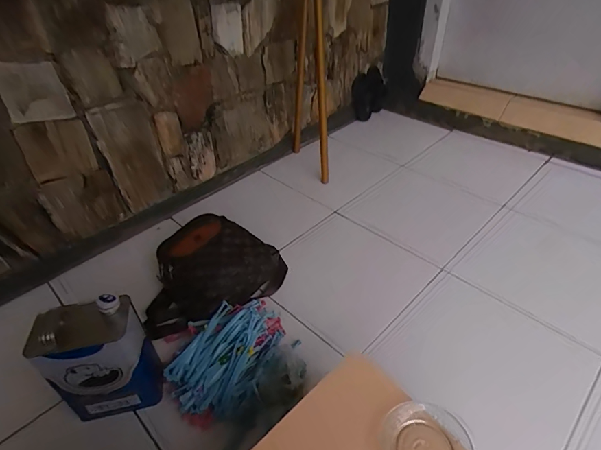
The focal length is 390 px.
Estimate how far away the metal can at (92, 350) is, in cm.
75.2
